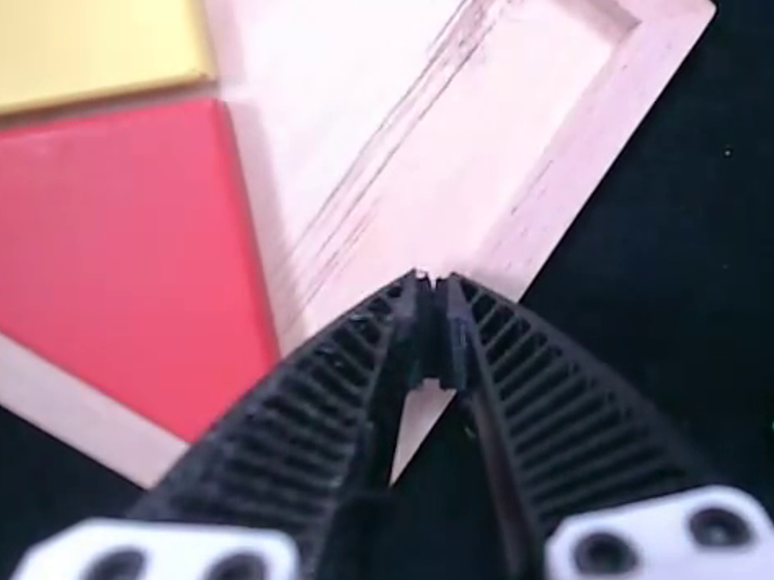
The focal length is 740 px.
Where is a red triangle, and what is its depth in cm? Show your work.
Position in the image: (108, 239)
Edges: (88, 118), (140, 414)
Apparent size = sqrt((140 - 88)^2 + (414 - 118)^2) = 301 px
Real size: about 5.0 cm
Distance from the camera = focal length * real size / apparent size = 740 * 5.0 / 301 = 12.3 cm
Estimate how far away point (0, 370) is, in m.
0.122
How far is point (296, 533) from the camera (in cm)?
7.7
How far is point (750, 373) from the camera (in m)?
0.140
